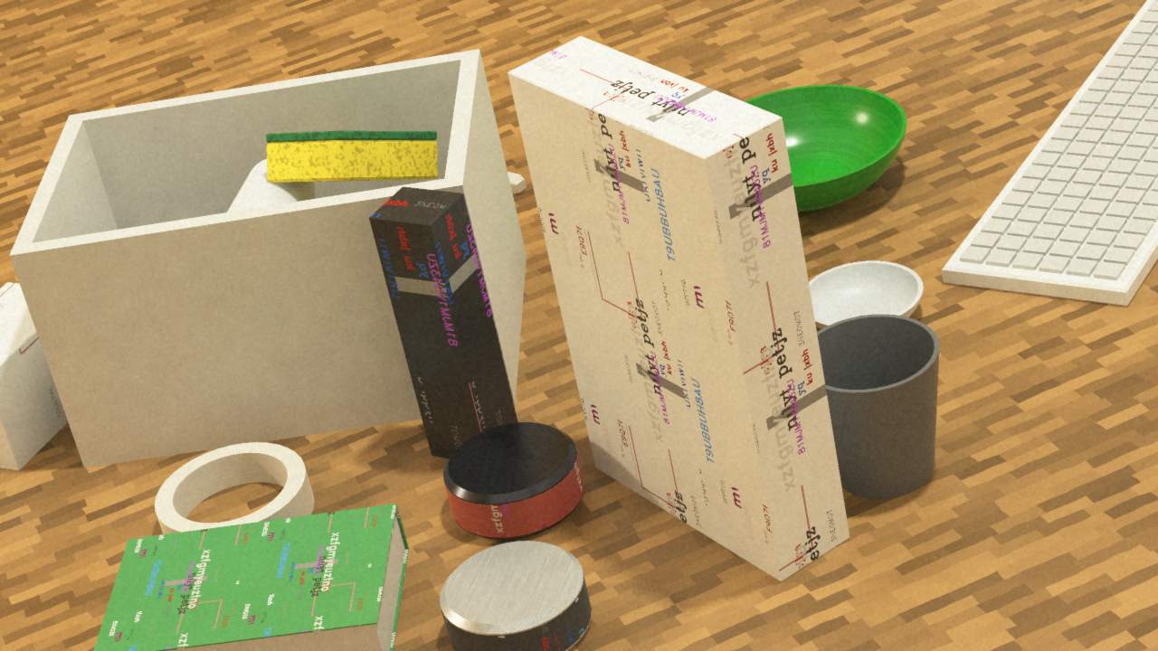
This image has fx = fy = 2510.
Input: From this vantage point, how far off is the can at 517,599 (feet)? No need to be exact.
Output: 5 feet
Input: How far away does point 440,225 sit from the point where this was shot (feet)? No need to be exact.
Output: 5 feet
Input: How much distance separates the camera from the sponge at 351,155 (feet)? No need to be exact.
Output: 5 feet
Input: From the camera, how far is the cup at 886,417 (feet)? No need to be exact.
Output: 5 feet
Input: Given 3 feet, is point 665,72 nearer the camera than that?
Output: no
